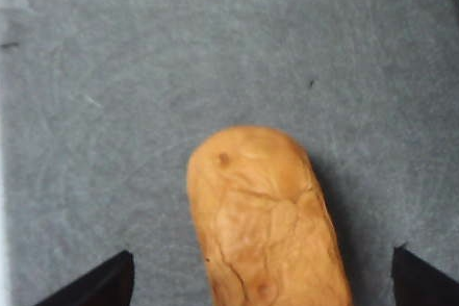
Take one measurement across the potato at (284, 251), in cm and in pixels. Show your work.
Actual span: about 4.4 cm
Edges: (207, 271), (335, 238)
Span in the image = sqrt((335 - 207)^2 + (271 - 238)^2) = 132 px
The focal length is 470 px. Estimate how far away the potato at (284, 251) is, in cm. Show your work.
Depth = focal length * actual span / span in the image = 470 * 4.4 / 132 = 15.7 cm
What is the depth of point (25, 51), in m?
0.223
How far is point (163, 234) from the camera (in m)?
0.200
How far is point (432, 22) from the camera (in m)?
0.224
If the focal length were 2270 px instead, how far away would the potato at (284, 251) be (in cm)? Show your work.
Depth = focal length * actual span / span in the image = 2270 * 4.4 / 132 = 75.7 cm
